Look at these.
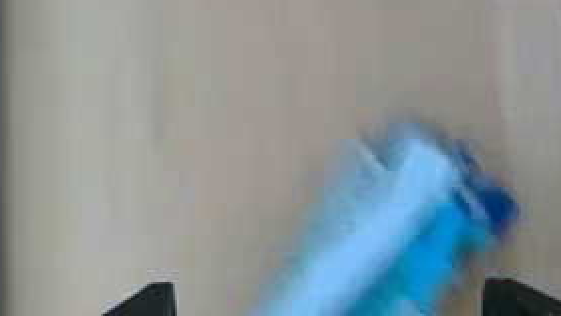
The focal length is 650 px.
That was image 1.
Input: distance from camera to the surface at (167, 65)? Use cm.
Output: 20.1 centimeters
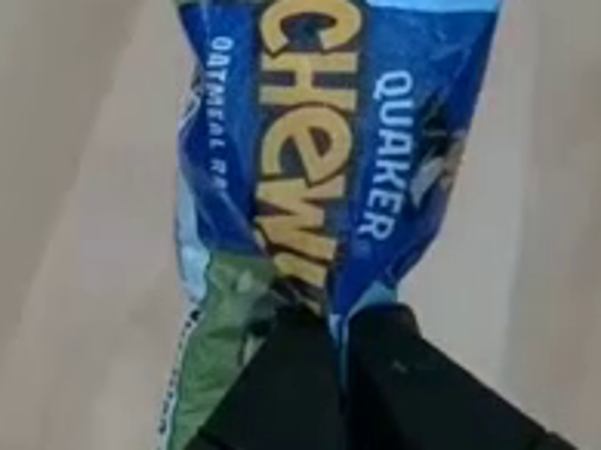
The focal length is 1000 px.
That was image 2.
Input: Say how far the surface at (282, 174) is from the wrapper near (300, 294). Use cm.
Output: 1.3 centimeters
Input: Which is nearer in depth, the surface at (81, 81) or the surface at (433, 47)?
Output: the surface at (433, 47)
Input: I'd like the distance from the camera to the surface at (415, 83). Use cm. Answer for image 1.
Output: 17.2 centimeters
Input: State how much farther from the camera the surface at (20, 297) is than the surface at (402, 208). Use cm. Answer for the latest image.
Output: 20.7 centimeters
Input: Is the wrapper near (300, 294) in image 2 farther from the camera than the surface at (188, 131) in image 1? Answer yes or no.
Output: no
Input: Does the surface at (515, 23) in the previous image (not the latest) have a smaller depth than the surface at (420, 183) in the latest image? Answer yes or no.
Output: no
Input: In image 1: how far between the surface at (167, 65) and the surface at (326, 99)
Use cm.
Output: 5.3 centimeters
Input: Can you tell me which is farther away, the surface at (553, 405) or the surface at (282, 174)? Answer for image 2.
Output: the surface at (553, 405)
